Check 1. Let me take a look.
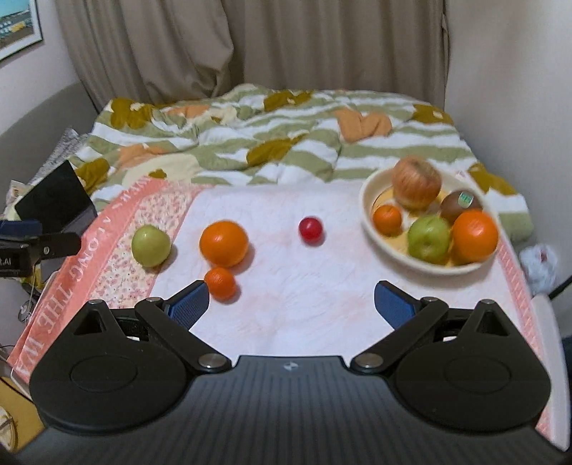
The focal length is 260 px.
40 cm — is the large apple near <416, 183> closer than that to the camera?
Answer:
Yes.
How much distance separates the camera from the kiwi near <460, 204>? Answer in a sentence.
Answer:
The camera is 29.3 cm from the kiwi near <460, 204>.
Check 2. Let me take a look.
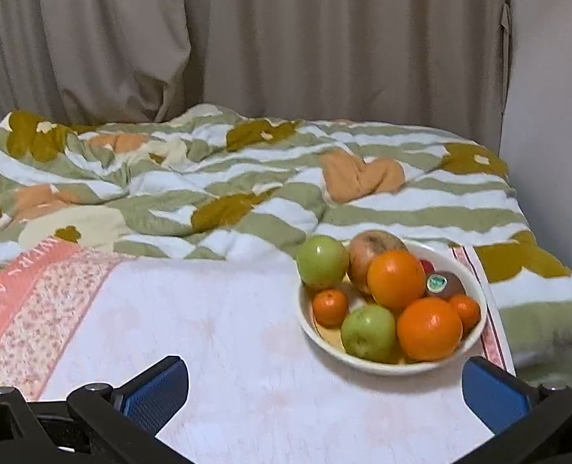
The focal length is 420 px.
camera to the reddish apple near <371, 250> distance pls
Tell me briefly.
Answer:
Looks like 43.9 cm.
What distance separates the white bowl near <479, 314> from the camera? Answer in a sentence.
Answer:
The white bowl near <479, 314> sits about 38.2 cm away.
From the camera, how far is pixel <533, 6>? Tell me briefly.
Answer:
99.9 cm from the camera.
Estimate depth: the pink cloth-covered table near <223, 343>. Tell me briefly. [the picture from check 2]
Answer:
Roughly 43.1 cm from the viewpoint.
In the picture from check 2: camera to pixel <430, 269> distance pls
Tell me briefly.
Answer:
47.4 cm or so.
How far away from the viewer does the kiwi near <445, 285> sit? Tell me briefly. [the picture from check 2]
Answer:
41.5 cm or so.
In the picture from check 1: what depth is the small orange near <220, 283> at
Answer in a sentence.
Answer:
It's roughly 26.9 cm from the lens.
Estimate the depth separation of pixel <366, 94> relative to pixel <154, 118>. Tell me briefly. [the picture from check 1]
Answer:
18.5 cm more distance.
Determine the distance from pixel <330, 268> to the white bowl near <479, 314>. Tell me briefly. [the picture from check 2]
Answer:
Just about 15.6 cm.
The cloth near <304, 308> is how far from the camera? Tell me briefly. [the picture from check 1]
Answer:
27.0 cm, roughly.
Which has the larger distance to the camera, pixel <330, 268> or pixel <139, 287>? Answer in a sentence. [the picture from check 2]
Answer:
The farther one is pixel <139, 287>.
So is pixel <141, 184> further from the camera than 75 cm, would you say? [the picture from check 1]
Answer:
No.
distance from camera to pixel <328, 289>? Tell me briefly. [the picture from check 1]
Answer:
Maybe 28.3 cm.
